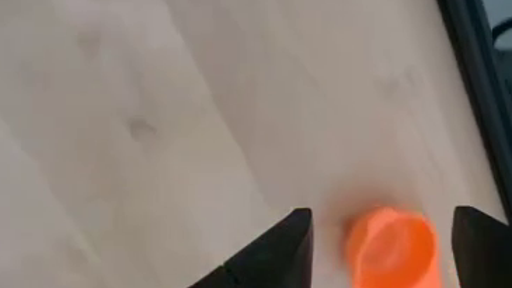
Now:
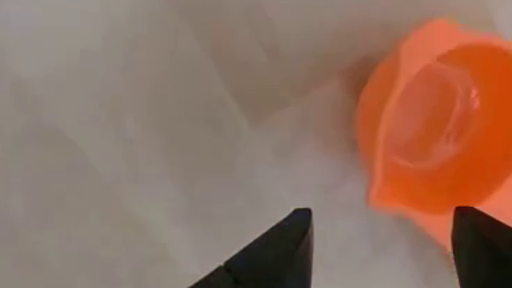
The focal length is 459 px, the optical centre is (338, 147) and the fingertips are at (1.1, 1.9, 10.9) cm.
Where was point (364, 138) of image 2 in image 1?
[350, 255]
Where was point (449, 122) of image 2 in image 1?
[393, 252]
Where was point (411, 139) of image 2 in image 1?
[375, 258]
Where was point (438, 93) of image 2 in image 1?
[388, 235]
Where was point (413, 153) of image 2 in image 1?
[375, 265]
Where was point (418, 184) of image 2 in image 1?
[377, 282]
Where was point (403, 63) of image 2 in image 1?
[375, 221]
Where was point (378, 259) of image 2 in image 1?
out of view
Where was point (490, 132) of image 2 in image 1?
[414, 257]
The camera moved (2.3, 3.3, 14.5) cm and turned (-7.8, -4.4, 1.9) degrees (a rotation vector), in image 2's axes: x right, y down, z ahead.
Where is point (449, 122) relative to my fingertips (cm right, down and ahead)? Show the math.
Match in image 1: (393, 252)
Lens distortion: small
Corrected for the turn = (393, 252) rotated by (7.8, 4.4, -1.9) degrees = (430, 186)
Shift in y = 186 - 122 = 64 px
Pixels from centre = 186 - 147 = 39 px
Depth = (focal length × move down - pixels from centre × move ahead) / shift = (459 × 3.3 - 39 × 14.5) / 64 = (1514.7 - 565.5) / 64 = 949.2 / 64 = 14.8 cm
Right of the camera = (x - centre x) × depth / focal length = (449 - 338) × 14.8 / 459 = 3.6 cm
Down from the camera = (y - centre y) × depth / focal length = (122 - 147) × 14.8 / 459 = -0.8 cm
Offset = (right, down, depth) - fingertips = (3.6, -0.8, 14.8) - (1.1, 1.9, 10.9) = (2.5, -2.7, 3.9) cm
Would closing now pinch that exact spot? no
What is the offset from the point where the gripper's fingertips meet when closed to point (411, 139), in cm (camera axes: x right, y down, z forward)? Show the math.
Match in image 1: (375, 258)
Lens distortion: small
Corrected for the turn = (375, 258) rotated by (7.8, 4.4, -1.9) degrees = (412, 192)
Shift in y = 192 - 139 = 53 px
Pixels from centre = 192 - 147 = 45 px
Depth = (focal length × move down - pixels from centre × move ahead) / shift = (459 × 3.3 - 45 × 14.5) / 53 = (1514.7 - 652.5) / 53 = 862.2 / 53 = 16.3 cm
Right of the camera = (x - centre x) × depth / focal length = (411 - 338) × 16.3 / 459 = 2.6 cm
Down from the camera = (y - centre y) × depth / focal length = (139 - 147) × 16.3 / 459 = -0.3 cm
Offset = (right, down, depth) - fingertips = (2.6, -0.3, 16.3) - (1.1, 1.9, 10.9) = (1.5, -2.2, 5.4) cm
Would closing now pinch that exact spot? no
